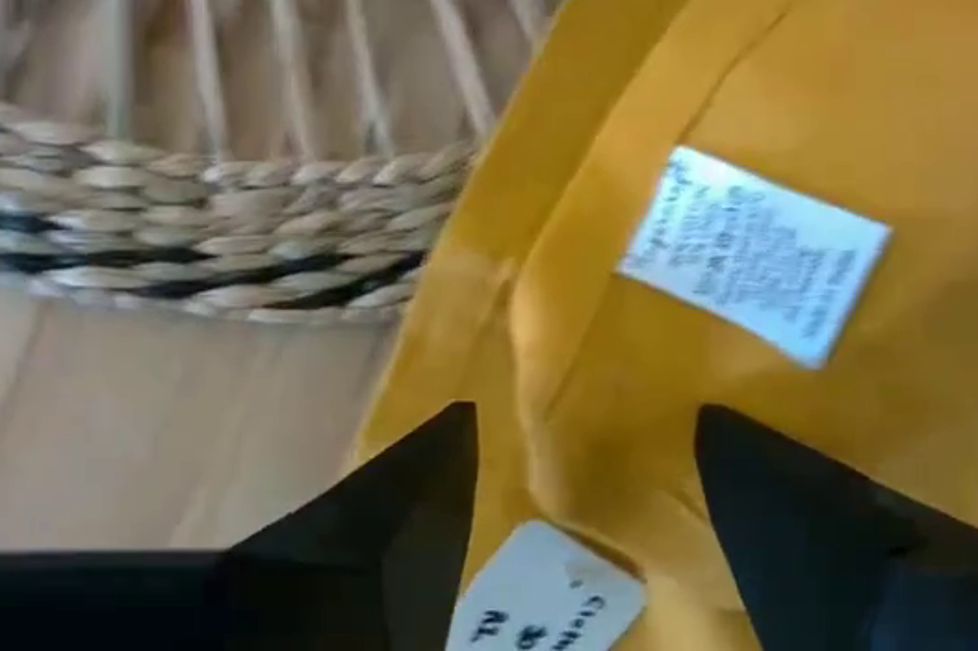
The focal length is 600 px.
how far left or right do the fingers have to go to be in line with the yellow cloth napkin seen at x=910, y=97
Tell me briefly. Probably 4.6 cm to the right.
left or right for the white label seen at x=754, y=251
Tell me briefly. Right.
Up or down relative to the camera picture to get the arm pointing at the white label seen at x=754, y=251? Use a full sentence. Shift up, then it points at the white label seen at x=754, y=251.
